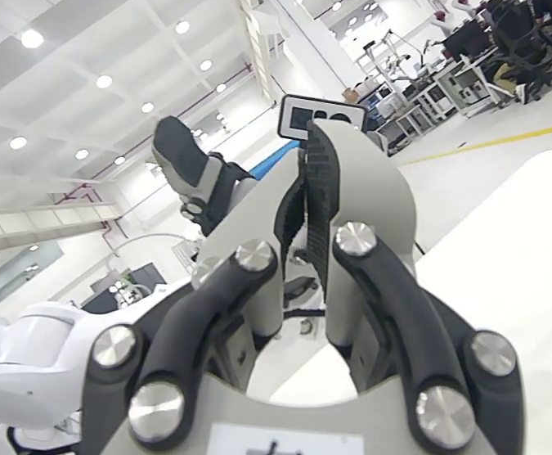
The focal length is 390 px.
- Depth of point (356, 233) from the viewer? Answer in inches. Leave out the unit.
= 3.7
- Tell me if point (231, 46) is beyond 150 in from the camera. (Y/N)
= Y
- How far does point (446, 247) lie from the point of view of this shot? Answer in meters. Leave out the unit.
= 0.596
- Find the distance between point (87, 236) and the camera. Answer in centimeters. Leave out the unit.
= 638.2
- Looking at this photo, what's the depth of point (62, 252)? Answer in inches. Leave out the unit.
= 249.5
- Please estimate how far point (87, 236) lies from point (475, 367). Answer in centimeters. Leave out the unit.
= 701.8
